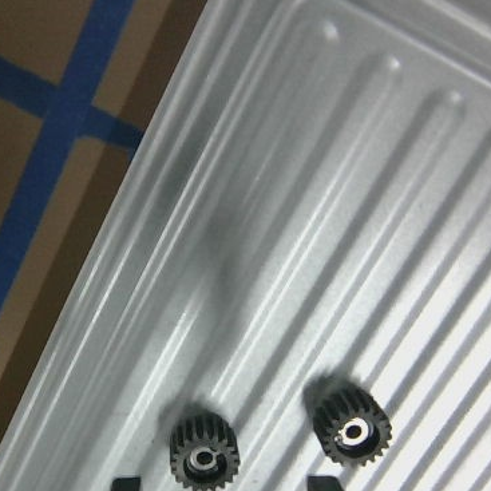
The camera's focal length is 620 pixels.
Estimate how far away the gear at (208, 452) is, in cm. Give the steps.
Real span ≈ 2.1 cm
Endpoints: (170, 452), (238, 452)
Span in pixels = 238 - 170 = 68 px
Depth = focal length * real span / span in pixels = 620 * 2.1 / 68 = 19.1 cm
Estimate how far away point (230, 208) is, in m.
0.177
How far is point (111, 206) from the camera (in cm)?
17.8
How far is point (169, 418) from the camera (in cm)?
19.6
